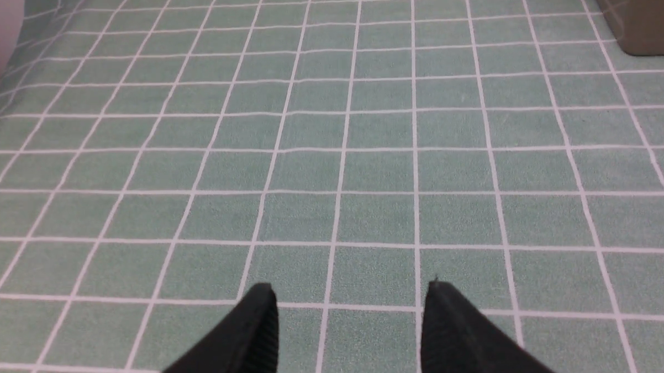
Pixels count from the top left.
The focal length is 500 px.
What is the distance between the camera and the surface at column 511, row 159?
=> Maybe 31.2cm.
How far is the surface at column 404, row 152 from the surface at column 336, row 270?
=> It comes to 9.8cm.
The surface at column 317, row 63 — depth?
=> 40.1cm from the camera.
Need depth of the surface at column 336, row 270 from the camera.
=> Roughly 27.1cm.
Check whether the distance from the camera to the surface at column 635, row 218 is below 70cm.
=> yes
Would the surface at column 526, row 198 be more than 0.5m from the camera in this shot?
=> no
